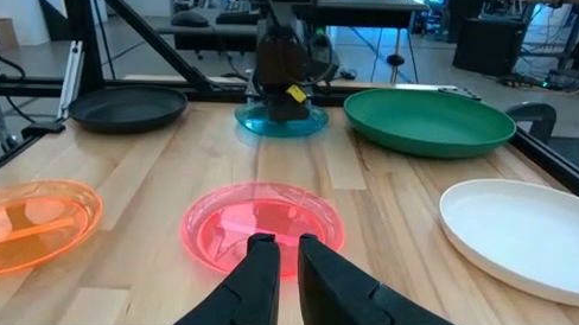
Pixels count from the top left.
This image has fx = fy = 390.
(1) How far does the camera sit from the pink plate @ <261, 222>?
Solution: 0.40 m
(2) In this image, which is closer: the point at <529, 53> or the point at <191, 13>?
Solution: the point at <191, 13>
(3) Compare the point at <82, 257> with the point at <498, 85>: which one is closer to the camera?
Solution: the point at <82, 257>
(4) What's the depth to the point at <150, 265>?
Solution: 0.33 m
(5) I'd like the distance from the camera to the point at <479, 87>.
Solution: 4.08 m
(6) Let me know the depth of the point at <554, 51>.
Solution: 4.69 m
